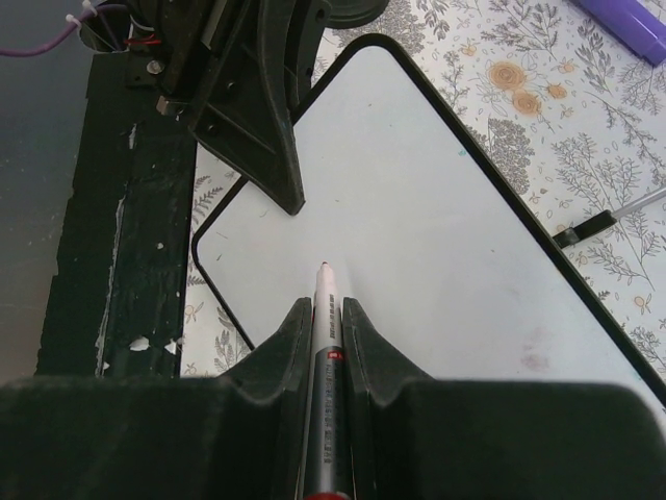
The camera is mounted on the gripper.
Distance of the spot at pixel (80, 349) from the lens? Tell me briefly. That's 34.5 cm.
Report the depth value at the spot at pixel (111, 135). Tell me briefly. Approximately 42.4 cm.
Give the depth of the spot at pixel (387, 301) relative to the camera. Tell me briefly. Depth: 22.3 cm.
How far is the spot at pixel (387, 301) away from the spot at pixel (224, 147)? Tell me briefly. Approximately 13.5 cm.
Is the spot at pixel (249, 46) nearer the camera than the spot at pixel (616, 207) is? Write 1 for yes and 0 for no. 1
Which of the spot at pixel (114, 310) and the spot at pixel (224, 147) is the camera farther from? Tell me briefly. The spot at pixel (114, 310) is the farther one.
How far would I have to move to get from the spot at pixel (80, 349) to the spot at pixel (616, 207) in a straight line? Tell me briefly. Roughly 50.3 cm.
